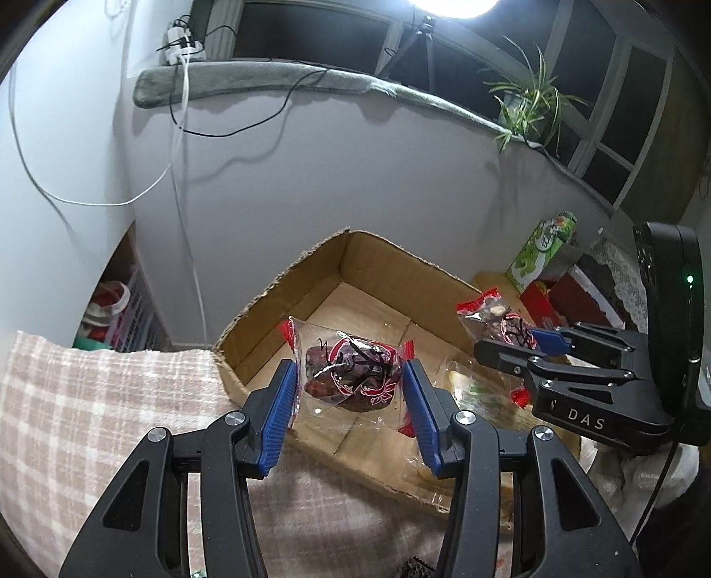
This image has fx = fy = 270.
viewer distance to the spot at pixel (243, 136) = 40.9 centimeters
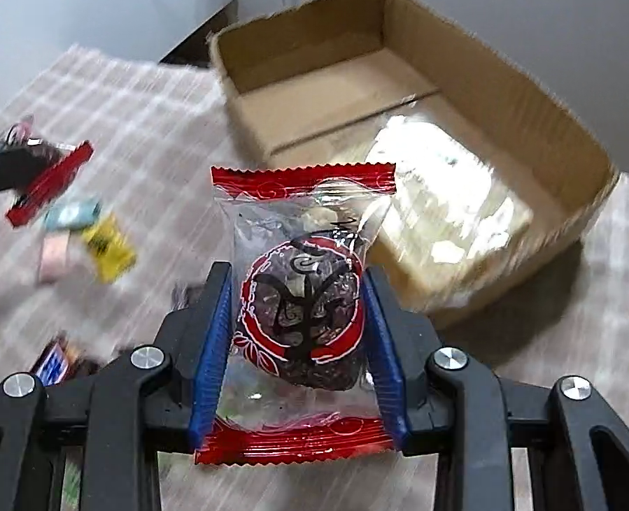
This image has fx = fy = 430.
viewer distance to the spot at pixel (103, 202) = 29.2 centimeters
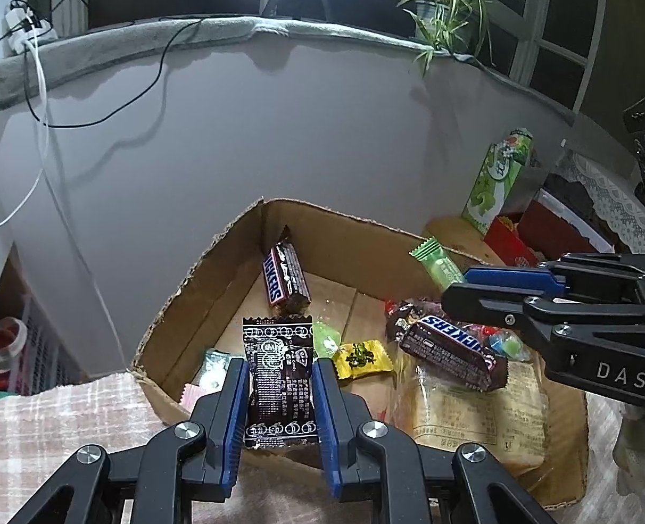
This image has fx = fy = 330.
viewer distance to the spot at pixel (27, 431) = 12.3 centimeters
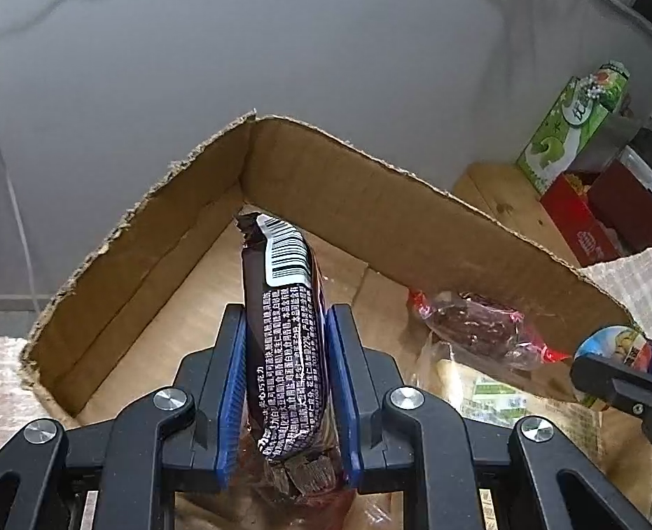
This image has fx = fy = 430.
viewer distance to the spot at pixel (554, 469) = 6.3 centimeters
